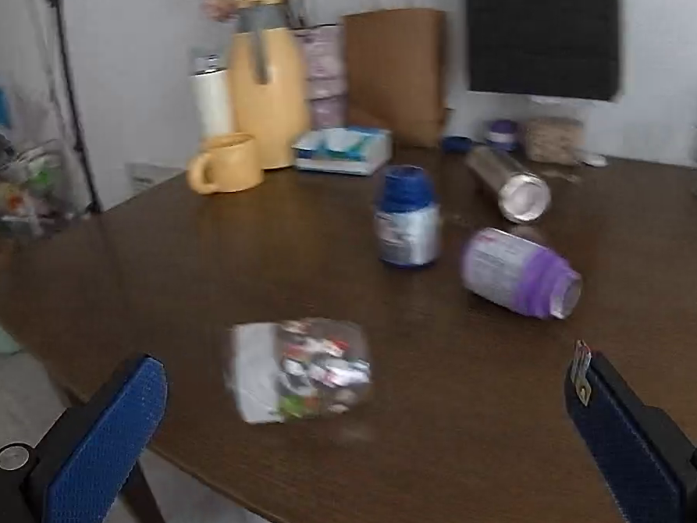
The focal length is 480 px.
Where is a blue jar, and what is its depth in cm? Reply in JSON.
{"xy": [409, 218], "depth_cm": 47.1}
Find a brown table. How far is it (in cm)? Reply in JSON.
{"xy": [452, 425], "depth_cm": 30.2}
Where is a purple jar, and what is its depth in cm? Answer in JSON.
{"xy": [518, 273], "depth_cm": 38.2}
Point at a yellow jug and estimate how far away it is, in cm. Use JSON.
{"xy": [268, 82], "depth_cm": 77.1}
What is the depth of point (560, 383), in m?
0.324
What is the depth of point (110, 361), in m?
0.378
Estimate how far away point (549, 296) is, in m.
0.369
